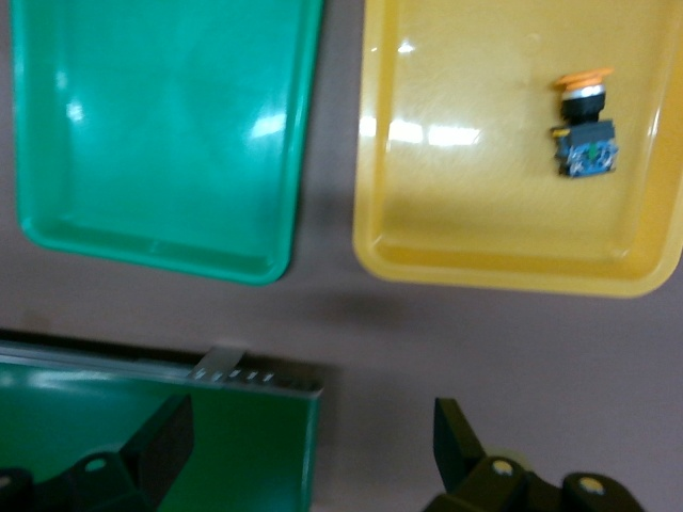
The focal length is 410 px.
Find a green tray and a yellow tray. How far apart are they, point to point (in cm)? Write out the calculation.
Green tray: at (162, 111), depth ~ 36.6 cm
Yellow tray: at (465, 203), depth ~ 36.0 cm
Gap in the image plane ~ 28.0 cm
Depth gap = 36.6 - 36.0 = 0.6 cm
Straight-line distance = sqrt(gap in the image plane**2 + depth gap**2) = sqrt(28.0**2 + 0.6**2) = 28.0 cm
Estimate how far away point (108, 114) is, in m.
0.370
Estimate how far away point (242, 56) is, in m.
0.350
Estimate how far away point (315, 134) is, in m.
0.359
